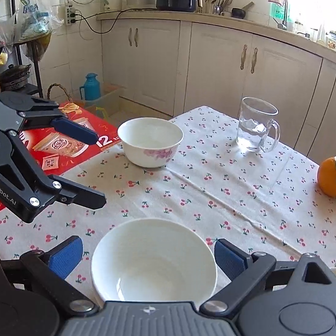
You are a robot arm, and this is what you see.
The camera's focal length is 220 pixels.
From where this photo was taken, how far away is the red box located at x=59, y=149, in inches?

18.1

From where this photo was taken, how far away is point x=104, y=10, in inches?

56.9

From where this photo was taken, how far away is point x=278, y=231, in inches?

12.1

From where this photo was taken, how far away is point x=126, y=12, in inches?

51.7

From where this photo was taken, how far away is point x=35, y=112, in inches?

8.3

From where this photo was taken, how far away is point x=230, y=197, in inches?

13.9

